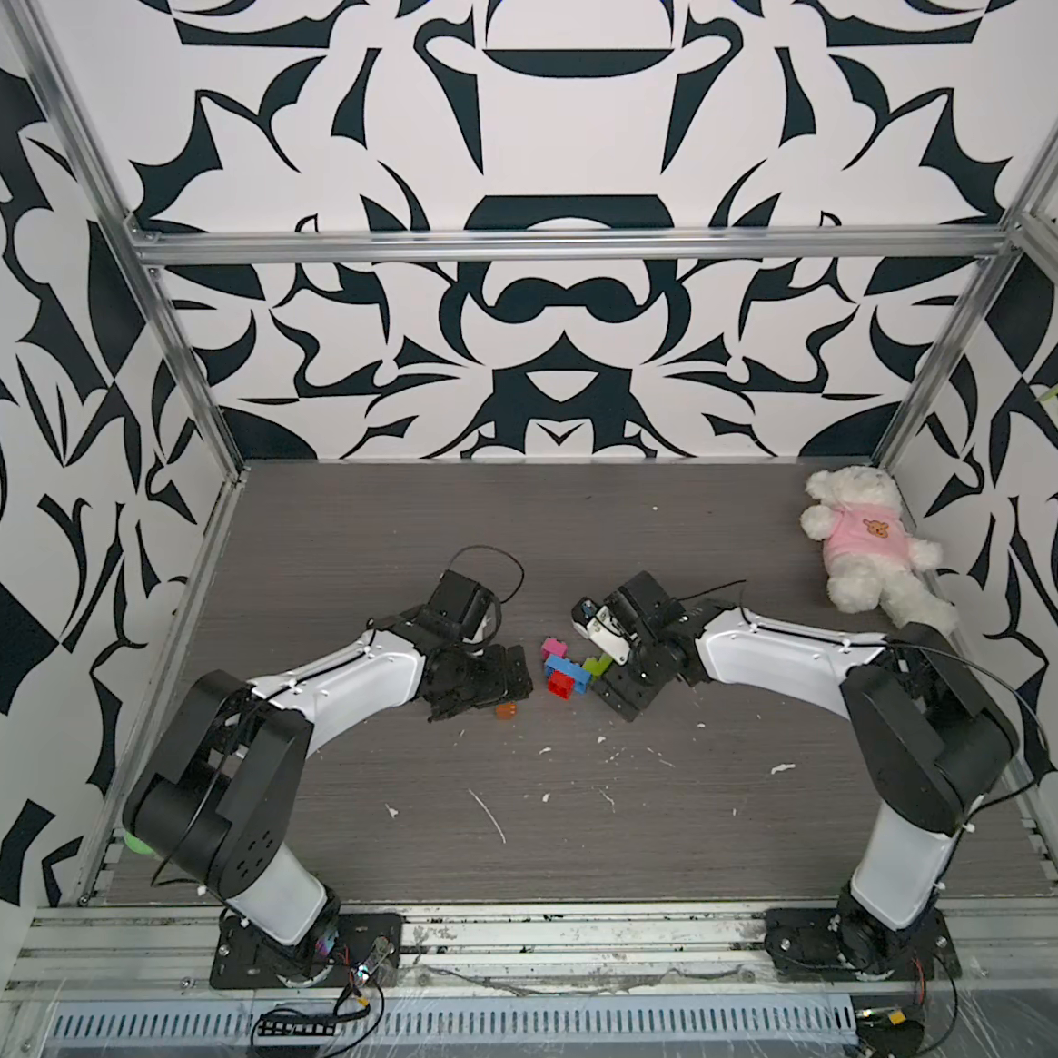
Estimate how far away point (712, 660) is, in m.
0.662
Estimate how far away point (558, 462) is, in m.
1.253
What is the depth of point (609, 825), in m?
0.845
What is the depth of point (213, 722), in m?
0.469
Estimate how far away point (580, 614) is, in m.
0.870
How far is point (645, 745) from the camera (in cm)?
90.7
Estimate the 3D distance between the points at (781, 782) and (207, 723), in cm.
70.4
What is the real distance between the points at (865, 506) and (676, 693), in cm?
41.7
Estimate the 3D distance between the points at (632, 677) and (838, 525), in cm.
41.9
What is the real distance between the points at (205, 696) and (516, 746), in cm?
50.1
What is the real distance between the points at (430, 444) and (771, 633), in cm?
77.8
